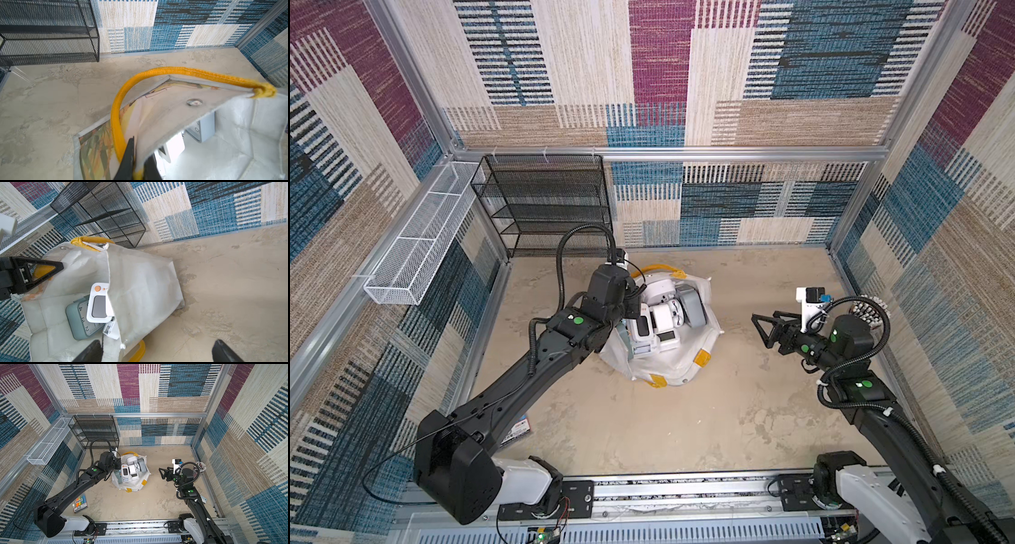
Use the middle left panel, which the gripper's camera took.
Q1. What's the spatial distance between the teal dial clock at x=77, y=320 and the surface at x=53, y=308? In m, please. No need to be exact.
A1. ~0.06 m

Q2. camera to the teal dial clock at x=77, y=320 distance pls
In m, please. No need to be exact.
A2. I'd say 0.37 m.

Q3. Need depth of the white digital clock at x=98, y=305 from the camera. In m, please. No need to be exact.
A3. Around 0.37 m.

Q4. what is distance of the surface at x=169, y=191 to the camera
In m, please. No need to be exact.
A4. I'd say 0.50 m.

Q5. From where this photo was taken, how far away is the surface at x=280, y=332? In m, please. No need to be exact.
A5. Maybe 0.22 m.

